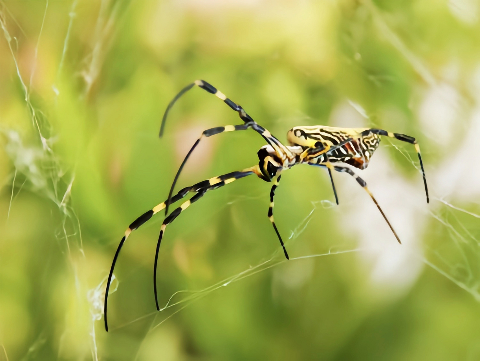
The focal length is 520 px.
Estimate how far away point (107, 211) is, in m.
0.10
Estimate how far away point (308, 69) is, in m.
0.10
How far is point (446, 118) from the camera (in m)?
0.10
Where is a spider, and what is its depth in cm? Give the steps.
Pixel: (274, 164)
Edge pixels: (125, 231), (413, 138)
Apparent span = √((413 - 125)² + (231 - 138)²) = 303 px
True span ≈ 5.6 cm
Depth = focal length · true span / apparent span = 520 · 5.6 / 303 = 9.6 cm
